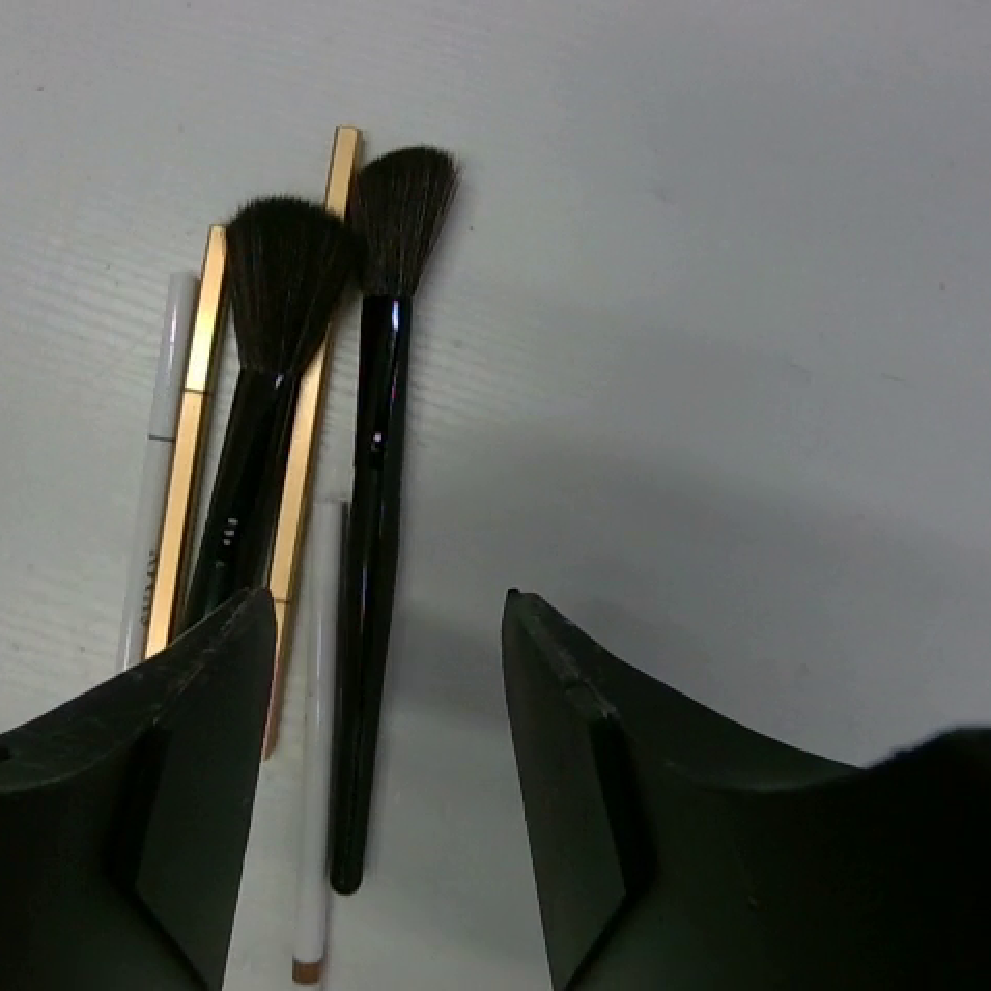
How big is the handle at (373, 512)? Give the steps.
Actual size ≈ 14.1 cm
Edges: (347, 893), (389, 297)
Size in the image = √((389 − 347)² + (893 − 297)²) = 597 px
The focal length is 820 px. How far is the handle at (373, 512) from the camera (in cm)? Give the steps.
Depth = focal length × actual size ÷ size in the image = 820 × 14.1 ÷ 597 = 19.4 cm
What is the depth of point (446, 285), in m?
0.19
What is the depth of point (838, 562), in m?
0.19
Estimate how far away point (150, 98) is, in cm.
19.6
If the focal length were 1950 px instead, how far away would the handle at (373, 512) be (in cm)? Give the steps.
Depth = focal length × actual size ÷ size in the image = 1950 × 14.1 ÷ 597 = 46.1 cm
